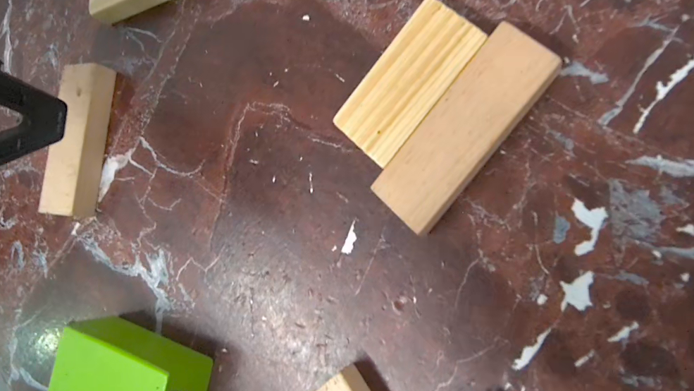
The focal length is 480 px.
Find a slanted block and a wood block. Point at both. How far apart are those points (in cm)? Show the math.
Slanted block: pixel (118, 365), depth ~ 19.2 cm
Wood block: pixel (437, 42), depth ~ 18.1 cm
Difference across the image ~ 17.4 cm
Depth difference = 19.2 - 18.1 = 1.1 cm
Total distance = sqrt(difference across the image**2 + depth difference**2) = sqrt(17.4**2 + 1.1**2) = 17.4 cm
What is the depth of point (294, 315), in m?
0.200
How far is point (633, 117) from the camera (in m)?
0.164
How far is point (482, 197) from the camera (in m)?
0.179
